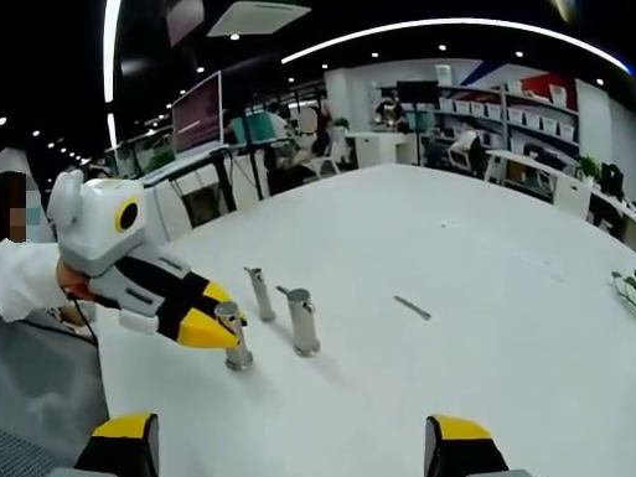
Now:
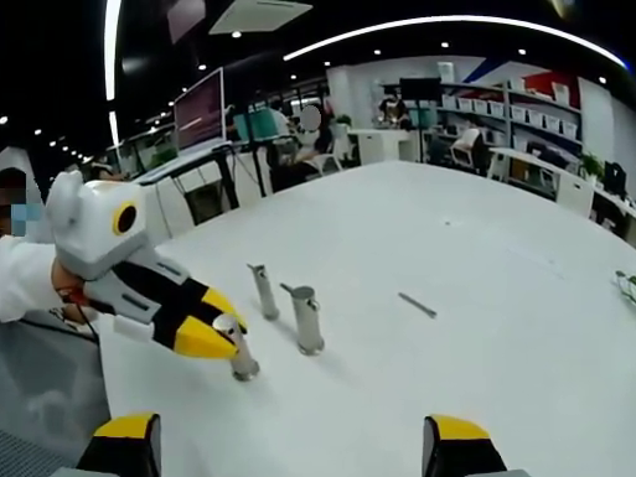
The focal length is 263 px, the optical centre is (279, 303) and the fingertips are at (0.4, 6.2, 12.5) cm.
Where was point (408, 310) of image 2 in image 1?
[404, 313]
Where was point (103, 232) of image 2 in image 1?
[105, 229]
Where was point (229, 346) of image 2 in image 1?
[230, 336]
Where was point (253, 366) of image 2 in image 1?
[247, 356]
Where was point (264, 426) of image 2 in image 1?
[262, 424]
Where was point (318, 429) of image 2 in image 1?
[312, 429]
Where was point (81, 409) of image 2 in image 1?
[79, 409]
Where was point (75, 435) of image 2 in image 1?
[73, 435]
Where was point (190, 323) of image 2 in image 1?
[193, 315]
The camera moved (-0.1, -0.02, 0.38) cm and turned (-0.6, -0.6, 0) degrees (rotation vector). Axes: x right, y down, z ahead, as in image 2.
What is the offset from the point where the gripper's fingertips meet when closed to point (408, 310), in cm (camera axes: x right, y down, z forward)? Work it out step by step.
In image 1: (404, 313)
Lens distortion: small
With the camera's turn undone = (404, 313) rotated by (0.6, 0.6, 0) degrees = (407, 310)
Shift in x = 407 - 408 = -1 px, too small to triangulate
Depth: about 25.9 cm
Right of the camera: about 13.9 cm
Down from the camera: about 0.8 cm
From the fingertips = (right, down, depth) - fingertips = (13.9, 0.8, 25.9) - (0.4, 6.2, 12.5) = (13.5, -5.4, 13.4) cm
Would closing now pinch that exact spot? no
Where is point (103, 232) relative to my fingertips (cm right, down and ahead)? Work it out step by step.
In image 1: (105, 229)
Lens distortion: too large to triangulate
Depth: about 15.2 cm
Right of the camera: about -12.5 cm
Down from the camera: about -5.1 cm
From the fingertips = (right, down, depth) - fingertips = (-12.5, -5.1, 15.2) - (0.4, 6.2, 12.5) = (-12.9, -11.3, 2.7) cm
Would closing now pinch that exact spot? no
